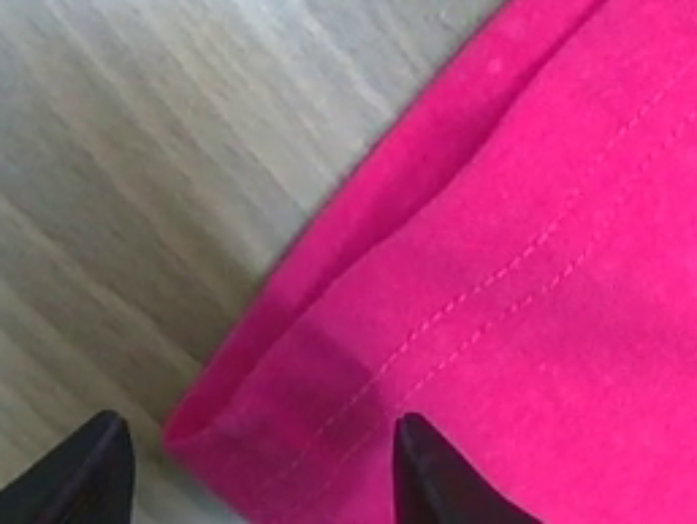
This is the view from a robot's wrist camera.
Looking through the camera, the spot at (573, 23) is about 15.5 cm away.
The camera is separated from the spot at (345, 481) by 16.0 cm.
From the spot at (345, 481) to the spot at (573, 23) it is 7.5 cm.
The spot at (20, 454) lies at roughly 15.0 cm from the camera.
